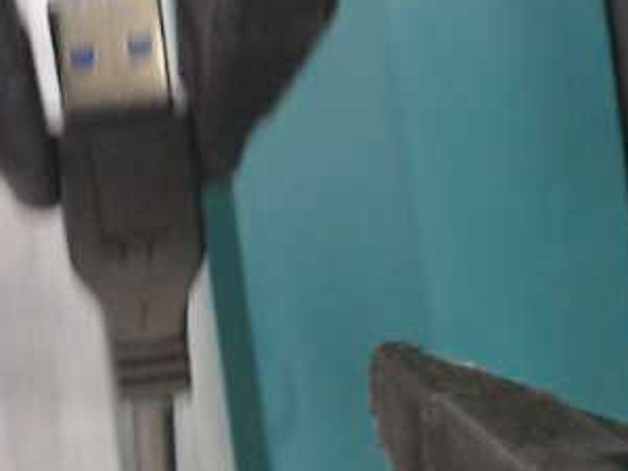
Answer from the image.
What's the depth of the held plug at [126, 145] in this frame, in mm? Digits only.
Answer:
135
Quick one: depth of the surface at [32, 340], in mm? Digits only.
Answer:
222
distance camera the surface at [135, 124]
Give it in mm. Digits only.
Answer:
134
distance from camera to the surface at [480, 130], in mm? Digits only.
Answer:
262
Find the depth of the surface at [327, 344]. Give it in mm. Digits only.
Answer:
252
What's the as-the-crow-flies distance from the surface at [135, 124] to the held plug at [126, 145], in mm? Digits only.
Answer:
2
